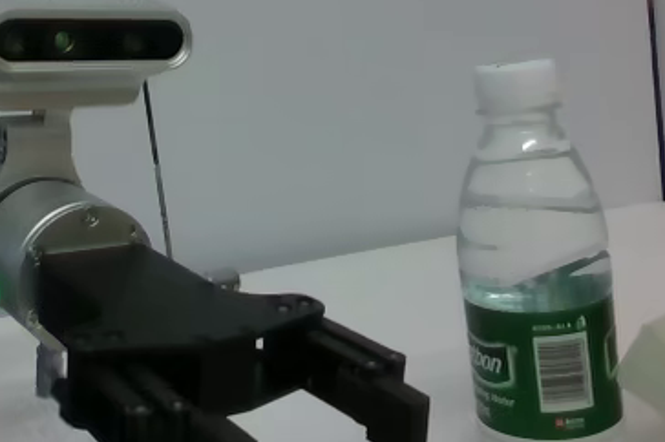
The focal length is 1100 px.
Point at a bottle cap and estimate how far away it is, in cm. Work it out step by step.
Location: (508, 88)
Opposite edges: (477, 91), (557, 83)
Apparent size = sqrt((557 - 477)**2 + (91 - 83)**2) = 80 px
Real size ~ 3.1 cm
Depth = focal length * real size / apparent size = 1100 * 3.1 / 80 = 42.6 cm
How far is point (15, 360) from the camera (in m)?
0.723
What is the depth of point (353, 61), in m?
0.860
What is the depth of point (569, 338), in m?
0.438
